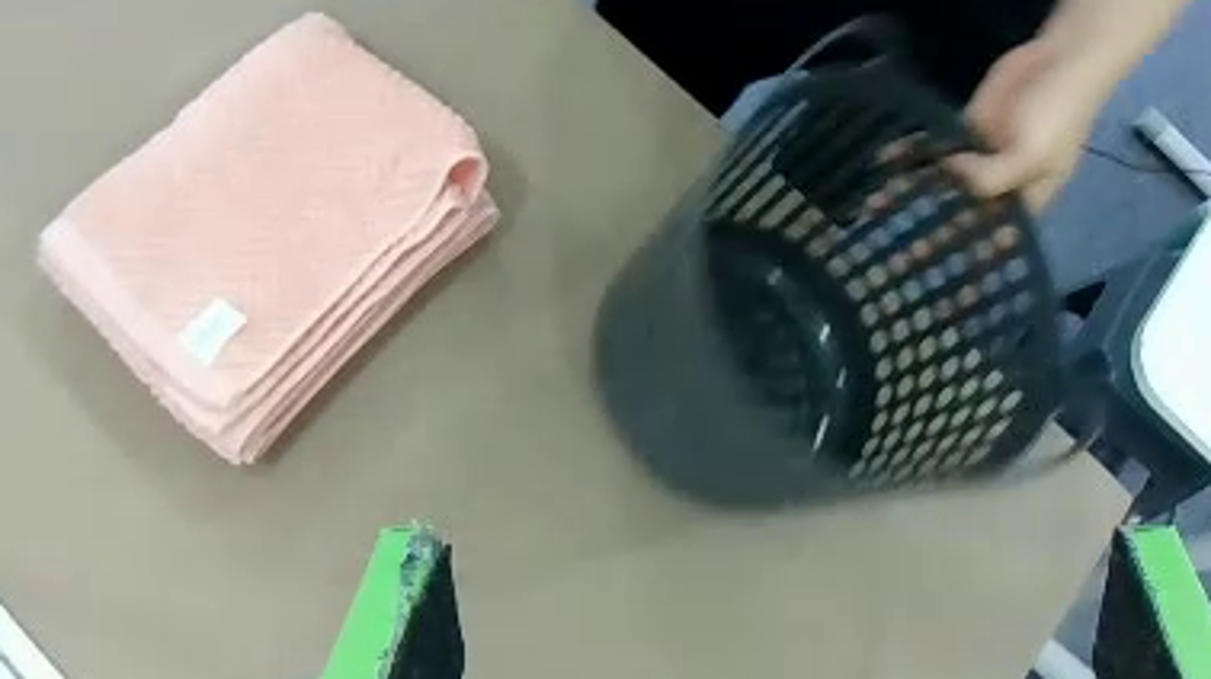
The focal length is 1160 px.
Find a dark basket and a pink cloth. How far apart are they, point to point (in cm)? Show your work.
Dark basket: pixel (831, 328), depth ~ 74.5 cm
Pink cloth: pixel (238, 257), depth ~ 67.0 cm
Difference in the image plane ~ 37.0 cm
Depth difference = 74.5 - 67.0 = 7.5 cm
Total distance = sqrt(difference in the image plane**2 + depth difference**2) = sqrt(37.0**2 + 7.5**2) = 37.8 cm
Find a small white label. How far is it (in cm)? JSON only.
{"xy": [216, 321], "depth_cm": 65.1}
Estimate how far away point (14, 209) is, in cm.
69.1
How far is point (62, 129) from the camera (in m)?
0.721
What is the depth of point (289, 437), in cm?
69.3
